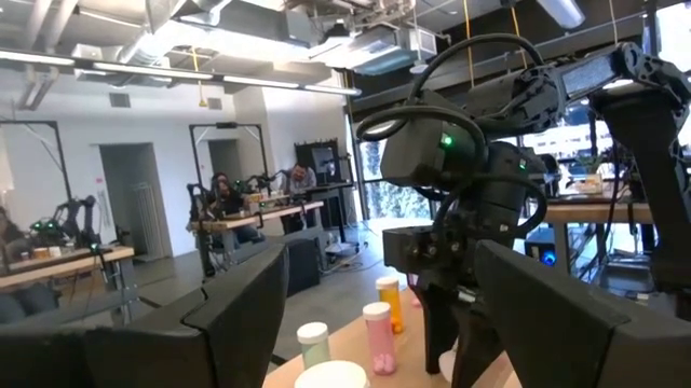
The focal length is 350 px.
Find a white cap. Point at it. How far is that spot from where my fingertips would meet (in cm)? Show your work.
Where the fingertips would meet: pixel (381, 258), depth: about 11.0 cm
White cap: pixel (313, 332), depth: about 30.2 cm
Ahead = object depth - fingertip depth = 30.2 - 11.0 = 19.2 cm
Right of the fingertips: about -4.1 cm
Down from the fingertips: about 9.8 cm
Distance = sqrt(ahead^2 + right^2 + down^2) = sqrt(19.2^2 + (-4.1)^2 + 9.8^2) = 21.9 cm
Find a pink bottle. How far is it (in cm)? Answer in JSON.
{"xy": [378, 310], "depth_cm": 33.3}
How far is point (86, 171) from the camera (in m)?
4.64
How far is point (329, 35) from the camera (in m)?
3.77
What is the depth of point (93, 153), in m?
4.68
